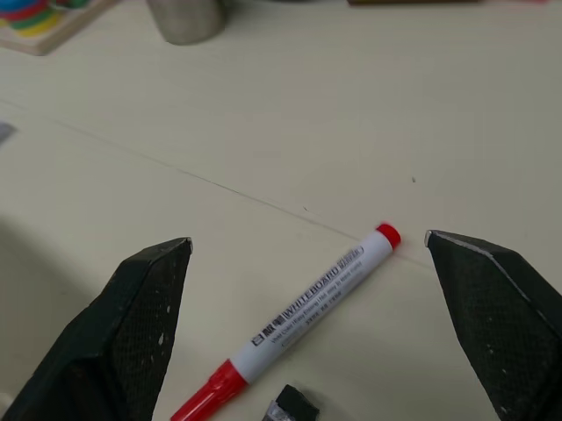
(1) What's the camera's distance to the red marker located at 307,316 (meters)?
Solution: I'd say 0.165 m.
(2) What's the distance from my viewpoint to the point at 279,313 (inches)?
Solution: Depth: 7.1 in.
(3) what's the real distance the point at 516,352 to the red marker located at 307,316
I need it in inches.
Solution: ~4.2 in
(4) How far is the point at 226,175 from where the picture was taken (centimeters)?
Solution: I'd estimate 24.0 cm.
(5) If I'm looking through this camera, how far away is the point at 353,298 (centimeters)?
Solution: 17.8 cm.
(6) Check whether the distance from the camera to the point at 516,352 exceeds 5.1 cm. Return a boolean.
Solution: True
